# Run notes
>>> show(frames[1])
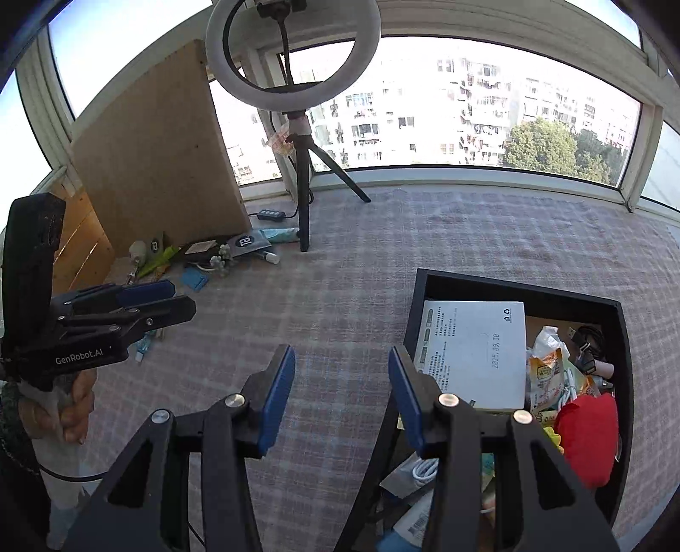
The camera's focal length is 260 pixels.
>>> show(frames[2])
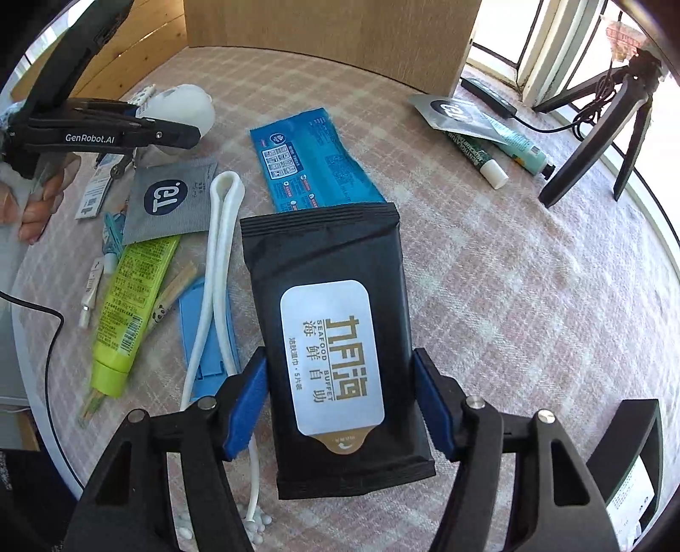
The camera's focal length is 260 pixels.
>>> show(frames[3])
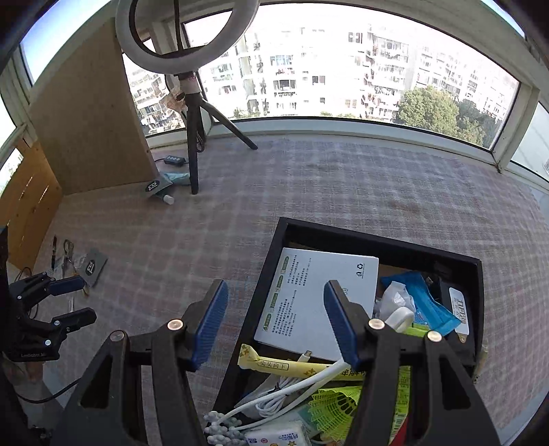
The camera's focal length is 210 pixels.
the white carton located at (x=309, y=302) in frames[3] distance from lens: 216mm.
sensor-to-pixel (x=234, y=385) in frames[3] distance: 176mm.
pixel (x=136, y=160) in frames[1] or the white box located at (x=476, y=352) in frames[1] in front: The white box located at (x=476, y=352) in frames[1].
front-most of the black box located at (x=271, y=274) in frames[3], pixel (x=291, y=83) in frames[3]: The black box located at (x=271, y=274) in frames[3].
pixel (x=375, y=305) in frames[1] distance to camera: 346mm.
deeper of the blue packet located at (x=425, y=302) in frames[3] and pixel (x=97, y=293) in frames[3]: Pixel (x=97, y=293) in frames[3].
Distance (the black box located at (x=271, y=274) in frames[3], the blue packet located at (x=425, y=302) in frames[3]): 196mm.
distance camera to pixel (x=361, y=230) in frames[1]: 439mm.
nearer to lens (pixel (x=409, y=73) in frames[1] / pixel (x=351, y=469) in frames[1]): Pixel (x=351, y=469) in frames[1].
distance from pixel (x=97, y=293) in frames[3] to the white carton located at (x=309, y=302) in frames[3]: 394mm.
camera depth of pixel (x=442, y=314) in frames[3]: 172mm.
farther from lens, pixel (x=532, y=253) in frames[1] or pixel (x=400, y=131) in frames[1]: Pixel (x=400, y=131) in frames[1].
